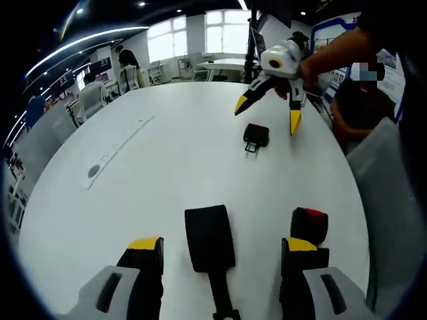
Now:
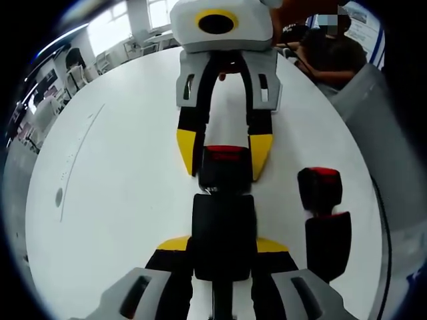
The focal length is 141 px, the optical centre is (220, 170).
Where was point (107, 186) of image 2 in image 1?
[144, 179]
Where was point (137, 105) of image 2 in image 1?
[183, 126]
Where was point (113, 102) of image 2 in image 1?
[163, 116]
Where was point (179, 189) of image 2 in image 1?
[200, 199]
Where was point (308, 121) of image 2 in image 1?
[318, 172]
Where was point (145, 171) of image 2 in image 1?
[179, 179]
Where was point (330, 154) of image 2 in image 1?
[330, 202]
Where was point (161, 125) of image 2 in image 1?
[199, 149]
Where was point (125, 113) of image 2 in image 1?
[172, 129]
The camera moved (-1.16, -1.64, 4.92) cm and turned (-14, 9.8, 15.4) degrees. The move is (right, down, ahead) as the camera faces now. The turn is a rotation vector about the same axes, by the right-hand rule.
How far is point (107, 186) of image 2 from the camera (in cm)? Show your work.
Same point in image 1: (144, 179)
Lens distortion: too large to triangulate
Depth ≈ 14.7 cm
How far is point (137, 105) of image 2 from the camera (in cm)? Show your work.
Same point in image 1: (183, 126)
Lens distortion: too large to triangulate
Depth ≈ 22.0 cm
